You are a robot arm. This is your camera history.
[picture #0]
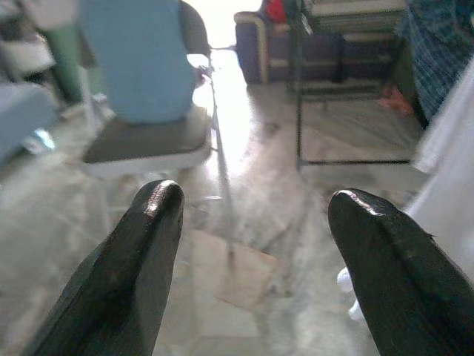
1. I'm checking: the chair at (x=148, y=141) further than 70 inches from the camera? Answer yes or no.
no
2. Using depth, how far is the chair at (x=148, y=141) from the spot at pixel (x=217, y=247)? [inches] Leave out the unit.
17.3
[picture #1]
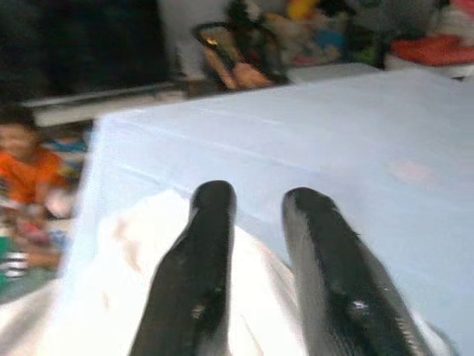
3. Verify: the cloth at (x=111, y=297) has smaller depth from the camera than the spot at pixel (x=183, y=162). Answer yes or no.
yes
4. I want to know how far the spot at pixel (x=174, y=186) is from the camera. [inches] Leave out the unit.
14.3
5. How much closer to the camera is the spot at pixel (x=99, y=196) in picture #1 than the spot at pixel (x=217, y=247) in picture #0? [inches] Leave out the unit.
27.6
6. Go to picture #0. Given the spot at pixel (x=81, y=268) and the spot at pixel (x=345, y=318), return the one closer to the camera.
spot at pixel (x=81, y=268)
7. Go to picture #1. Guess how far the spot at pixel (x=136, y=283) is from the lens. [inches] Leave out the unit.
9.7
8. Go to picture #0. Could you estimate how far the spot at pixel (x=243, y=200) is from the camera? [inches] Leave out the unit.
49.0
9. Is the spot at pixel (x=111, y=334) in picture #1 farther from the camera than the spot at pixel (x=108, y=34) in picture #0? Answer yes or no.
no
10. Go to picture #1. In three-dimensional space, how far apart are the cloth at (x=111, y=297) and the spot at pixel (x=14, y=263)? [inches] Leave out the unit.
42.0
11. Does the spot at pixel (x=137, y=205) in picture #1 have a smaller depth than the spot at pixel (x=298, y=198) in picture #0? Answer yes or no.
yes
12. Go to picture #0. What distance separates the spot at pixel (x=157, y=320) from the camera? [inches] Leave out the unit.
3.1
